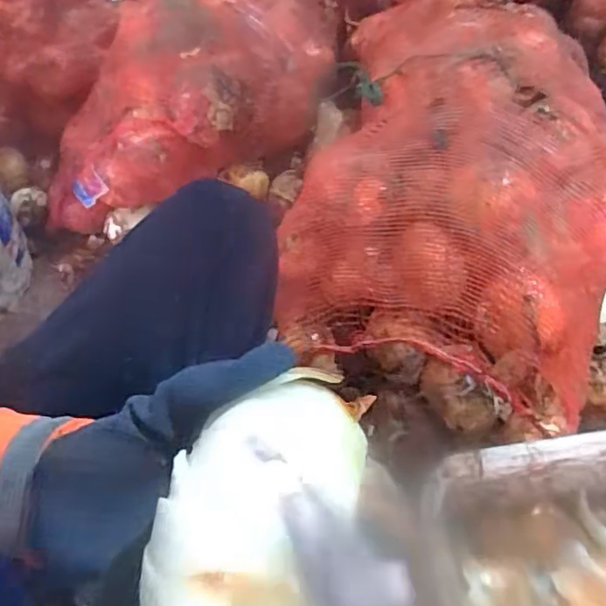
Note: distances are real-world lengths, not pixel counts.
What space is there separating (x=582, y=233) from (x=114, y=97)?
622 millimetres

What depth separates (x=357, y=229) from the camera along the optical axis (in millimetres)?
629

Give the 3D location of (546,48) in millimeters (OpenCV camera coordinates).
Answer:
(295, -309, 666)

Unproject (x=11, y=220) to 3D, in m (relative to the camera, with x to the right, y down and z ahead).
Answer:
(-0.397, -0.113, 0.783)

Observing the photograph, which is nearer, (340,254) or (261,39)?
(340,254)

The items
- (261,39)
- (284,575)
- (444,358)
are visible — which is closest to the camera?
(284,575)

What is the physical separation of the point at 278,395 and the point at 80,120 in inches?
28.47

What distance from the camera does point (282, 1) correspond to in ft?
2.645

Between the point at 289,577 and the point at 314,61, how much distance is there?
76.8 centimetres

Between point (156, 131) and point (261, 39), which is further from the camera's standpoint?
point (261, 39)

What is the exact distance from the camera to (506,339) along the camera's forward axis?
58.0 centimetres

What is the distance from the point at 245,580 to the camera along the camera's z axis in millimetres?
171

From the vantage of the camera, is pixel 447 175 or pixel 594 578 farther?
pixel 447 175

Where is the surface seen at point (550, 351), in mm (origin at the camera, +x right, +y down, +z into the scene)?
(248, 48, 569)

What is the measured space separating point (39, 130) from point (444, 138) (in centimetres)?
59.1

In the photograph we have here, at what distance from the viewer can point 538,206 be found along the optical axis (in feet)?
1.995

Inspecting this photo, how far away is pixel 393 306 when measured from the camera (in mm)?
632

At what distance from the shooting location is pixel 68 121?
81.6 centimetres

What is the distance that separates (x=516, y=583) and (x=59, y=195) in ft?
2.314

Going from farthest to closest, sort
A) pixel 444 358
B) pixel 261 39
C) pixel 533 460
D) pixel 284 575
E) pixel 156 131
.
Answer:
pixel 261 39, pixel 156 131, pixel 444 358, pixel 533 460, pixel 284 575

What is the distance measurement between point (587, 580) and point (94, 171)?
2.349 ft

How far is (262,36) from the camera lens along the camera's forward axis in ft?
2.603

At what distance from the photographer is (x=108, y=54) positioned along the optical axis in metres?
0.809
